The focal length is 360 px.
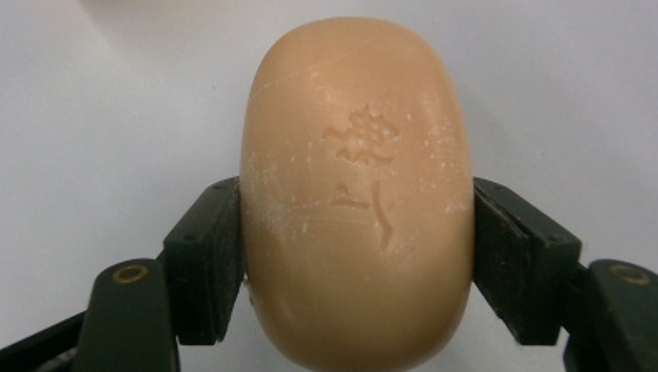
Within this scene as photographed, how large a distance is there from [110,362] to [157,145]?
0.111 meters

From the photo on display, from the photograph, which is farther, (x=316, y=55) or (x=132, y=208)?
(x=132, y=208)

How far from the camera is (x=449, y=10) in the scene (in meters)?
0.150

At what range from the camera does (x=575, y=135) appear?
143mm

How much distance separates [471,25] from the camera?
14.9 centimetres

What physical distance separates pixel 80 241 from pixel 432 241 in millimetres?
135

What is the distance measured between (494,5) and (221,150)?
128 millimetres

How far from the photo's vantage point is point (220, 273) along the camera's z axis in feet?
0.236

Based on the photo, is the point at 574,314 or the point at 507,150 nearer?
the point at 574,314

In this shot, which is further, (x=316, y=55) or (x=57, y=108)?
(x=57, y=108)

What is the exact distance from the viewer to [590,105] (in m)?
0.145

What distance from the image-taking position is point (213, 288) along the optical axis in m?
0.068

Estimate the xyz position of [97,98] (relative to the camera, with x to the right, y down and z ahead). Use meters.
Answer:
(-0.095, -0.036, 0.145)

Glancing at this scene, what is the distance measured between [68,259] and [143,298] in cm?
10.5

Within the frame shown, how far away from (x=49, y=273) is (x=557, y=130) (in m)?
0.206

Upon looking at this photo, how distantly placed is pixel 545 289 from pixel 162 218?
127mm

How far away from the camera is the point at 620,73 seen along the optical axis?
146 millimetres

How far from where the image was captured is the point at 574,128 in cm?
14.3

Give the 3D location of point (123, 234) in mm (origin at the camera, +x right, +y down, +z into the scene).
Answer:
(-79, 19, 138)

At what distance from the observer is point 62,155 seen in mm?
142

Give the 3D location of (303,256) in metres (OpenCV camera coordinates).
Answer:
(-0.005, 0.013, 0.069)
